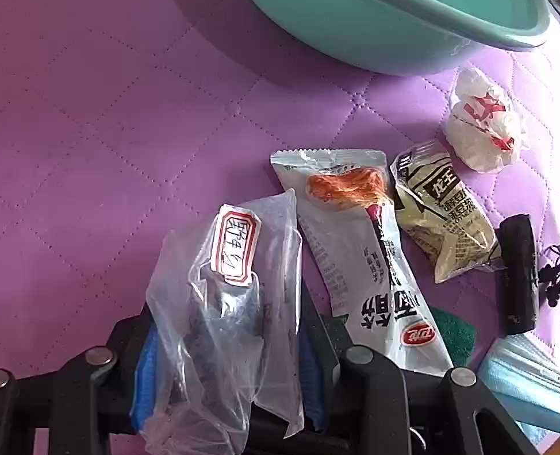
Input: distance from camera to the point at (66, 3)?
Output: ~18.3 centimetres
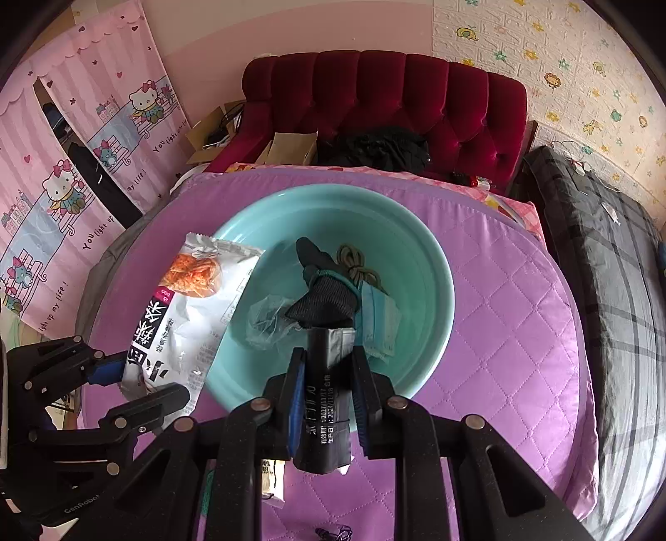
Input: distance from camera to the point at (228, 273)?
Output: ~14.0 centimetres
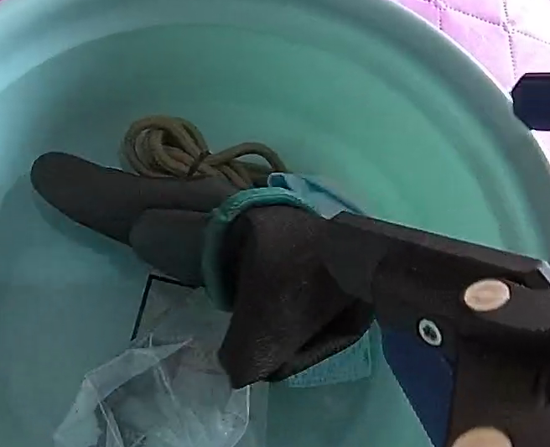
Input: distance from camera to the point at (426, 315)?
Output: ~8.4 centimetres
